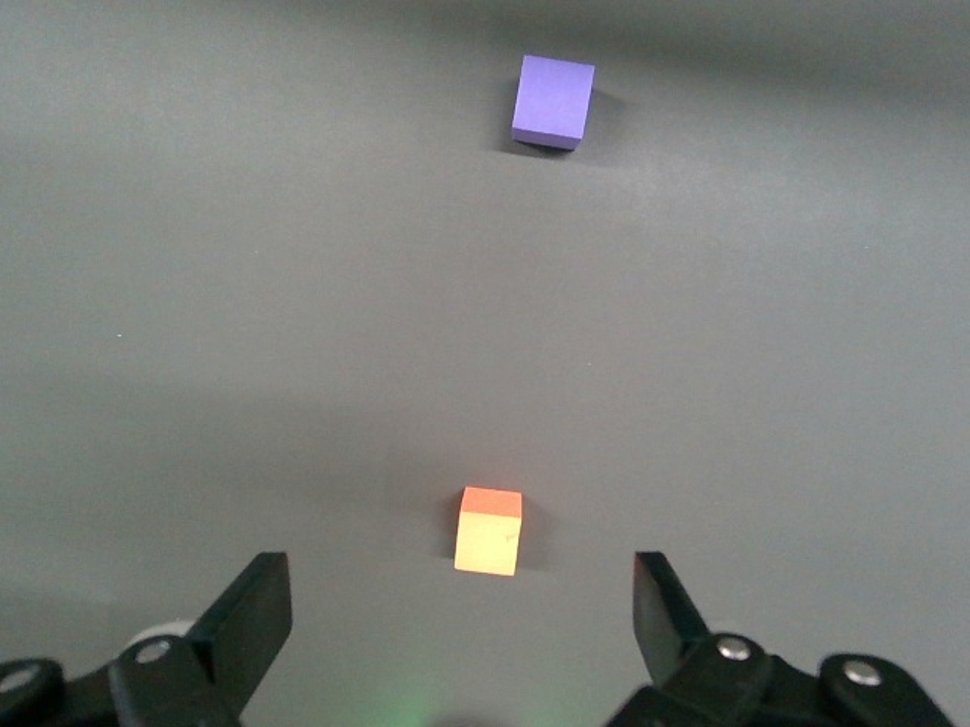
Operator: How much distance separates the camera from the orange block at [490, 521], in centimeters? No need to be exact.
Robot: Maybe 57 centimeters.
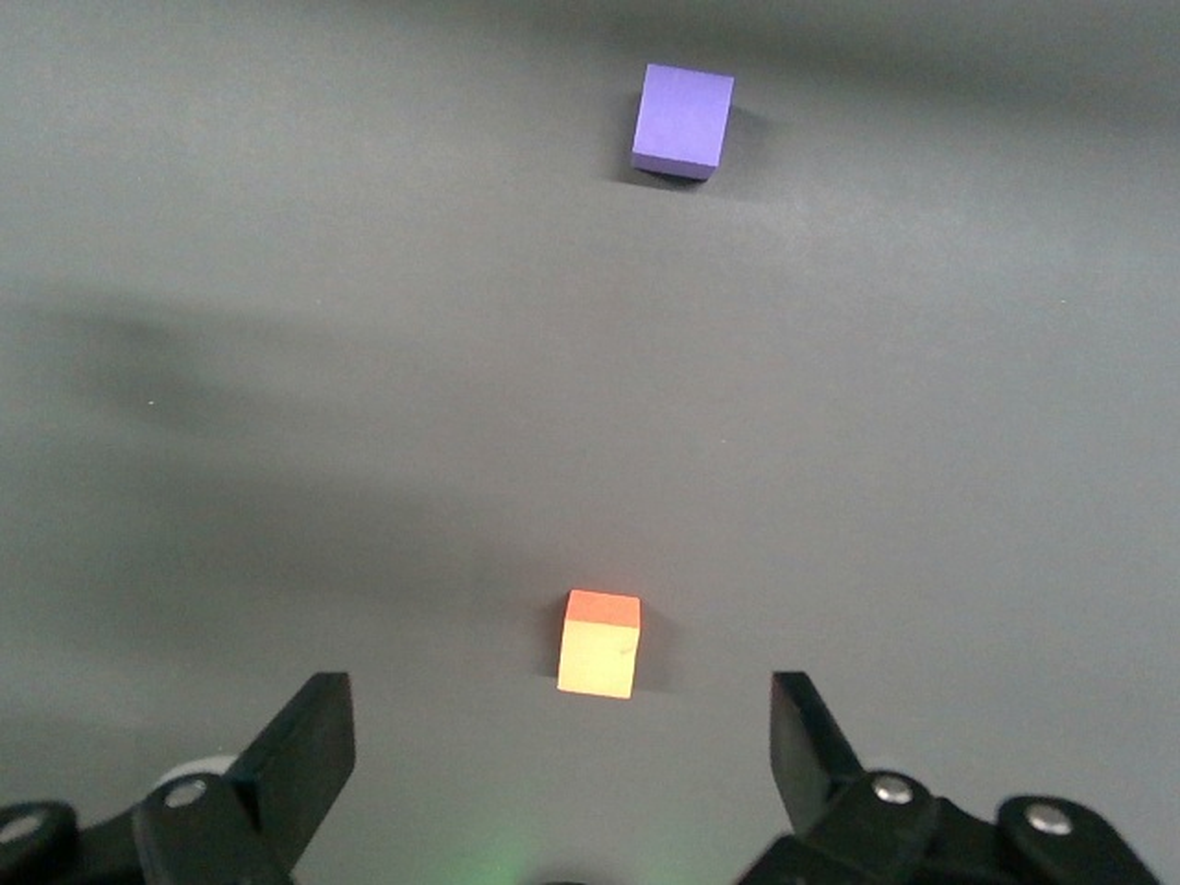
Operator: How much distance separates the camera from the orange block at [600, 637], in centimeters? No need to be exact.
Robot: Maybe 57 centimeters.
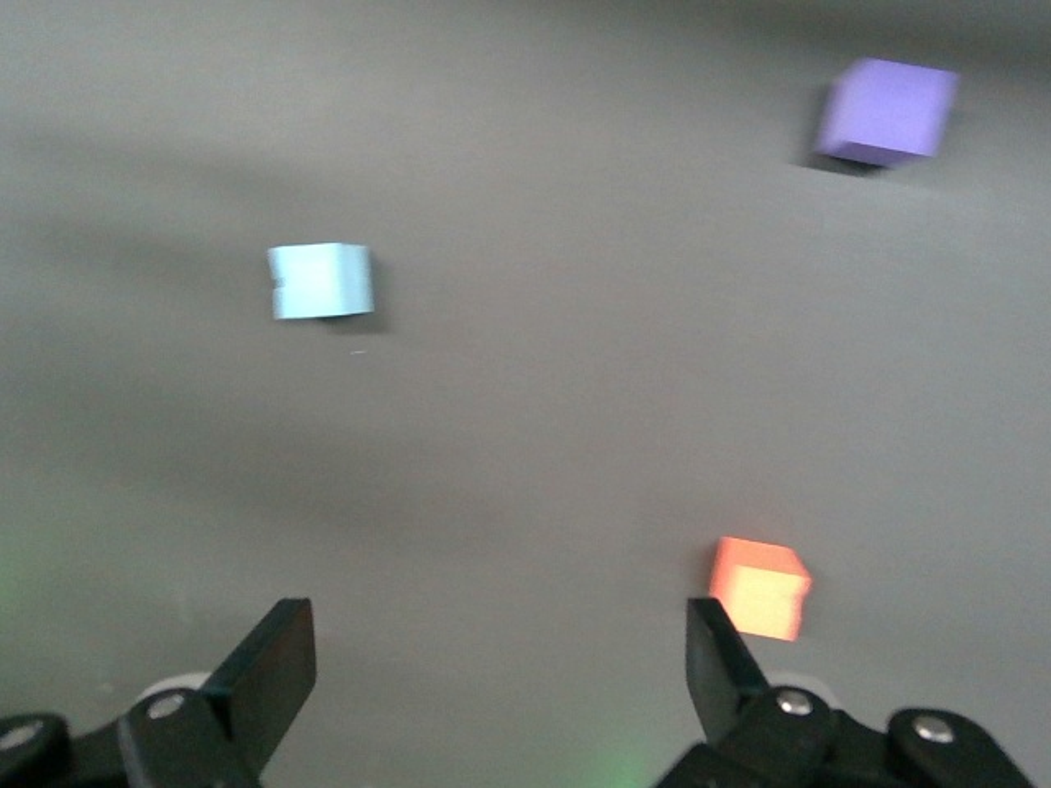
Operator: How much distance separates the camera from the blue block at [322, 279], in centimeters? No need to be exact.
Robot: Maybe 56 centimeters.
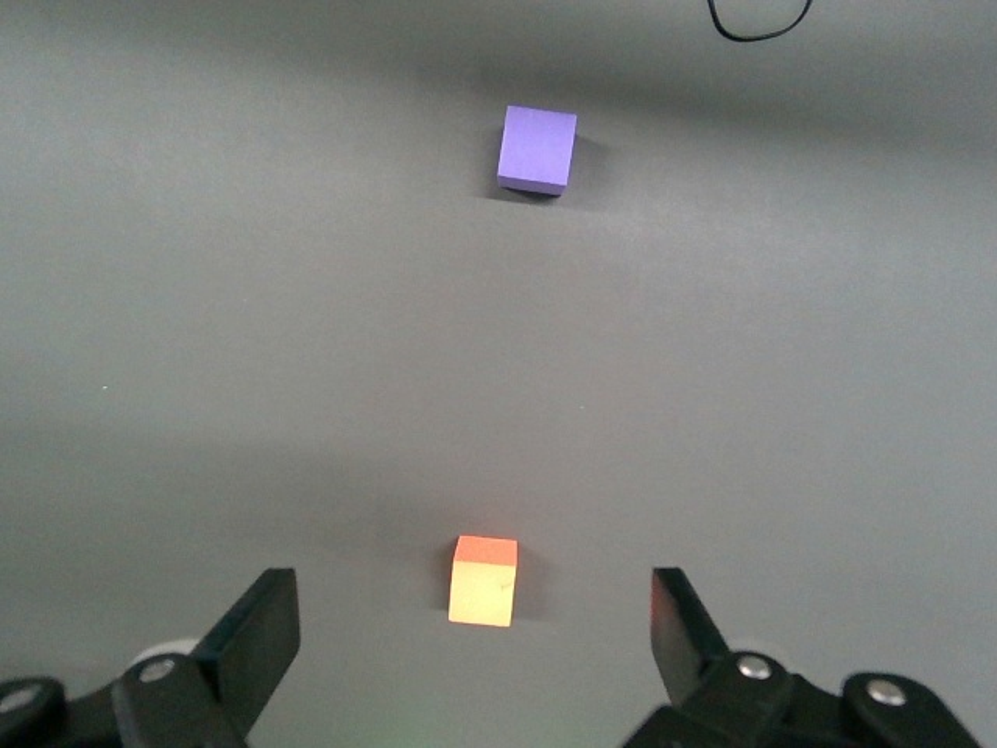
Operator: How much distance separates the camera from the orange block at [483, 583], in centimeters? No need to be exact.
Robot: Maybe 58 centimeters.
